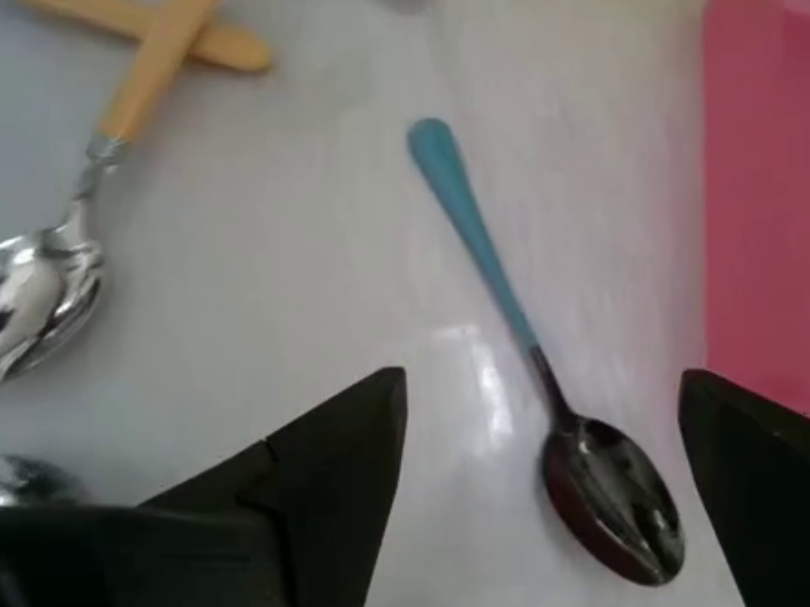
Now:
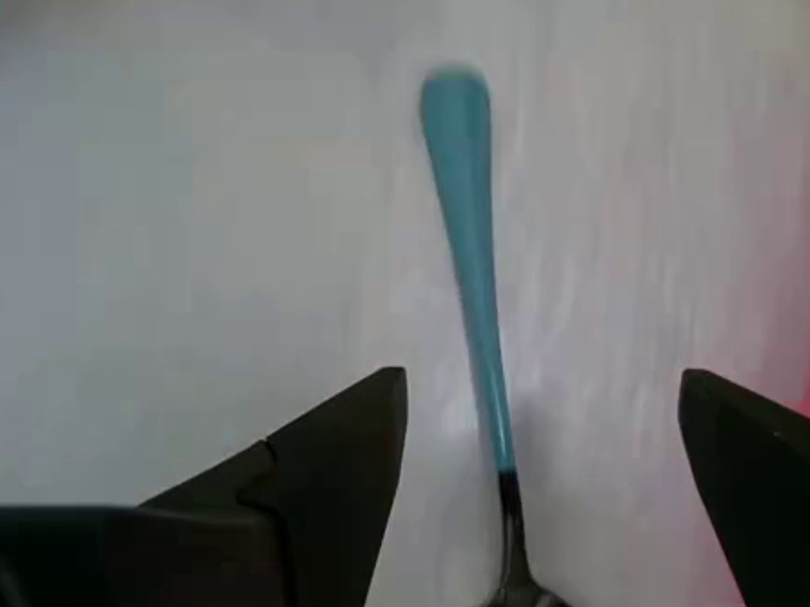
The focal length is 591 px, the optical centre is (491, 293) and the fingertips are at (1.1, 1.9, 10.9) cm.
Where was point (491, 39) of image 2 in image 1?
[439, 95]
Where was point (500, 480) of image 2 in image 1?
[531, 353]
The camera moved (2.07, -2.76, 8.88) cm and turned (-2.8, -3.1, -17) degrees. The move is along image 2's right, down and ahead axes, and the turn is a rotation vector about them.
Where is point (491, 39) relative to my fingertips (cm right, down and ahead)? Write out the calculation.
In image 1: (439, 95)
Lens distortion: small
Without the rotation = (439, 95) rotated by (2.8, 3.1, 17) degrees = (535, 61)
Shift in x = 535 − 491 = 44 px
Pixels from centre = 535 − 491 = 44 px
Depth = (focal length × move right − pixels from centre × move ahead) / shift = (591 × 2.07 − 44 × 8.88) / 44 = (1223.37 − 390.72) / 44 = 832.65 / 44 = 18.9 cm
Right of the camera = (x − centre x) × depth / focal length = (491 − 491) × 18.9 / 591 = 0.0 cm
Down from the camera = (y − centre y) × depth / focal length = (39 − 293) × 18.9 / 591 = -8.1 cm
From the fingertips = (right, down, depth) − fingertips = (0.0, -8.1, 18.9) − (1.1, 1.9, 10.9) = (-1.1, -10.0, 8.0) cm
Between the fingers? no
